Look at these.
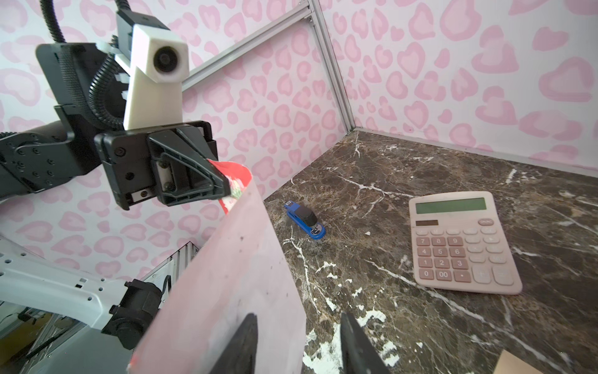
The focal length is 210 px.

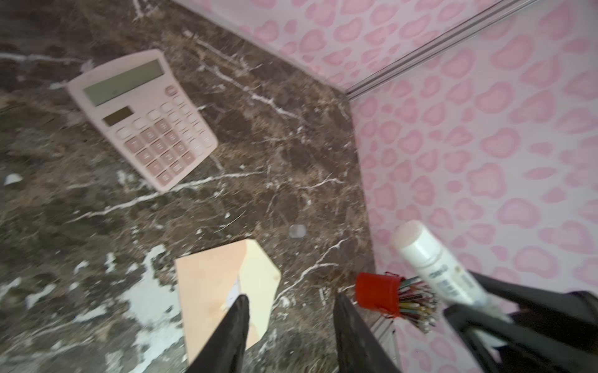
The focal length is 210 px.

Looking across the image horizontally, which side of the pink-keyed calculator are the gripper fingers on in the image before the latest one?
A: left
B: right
A: left

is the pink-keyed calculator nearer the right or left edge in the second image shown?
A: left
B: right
A: left

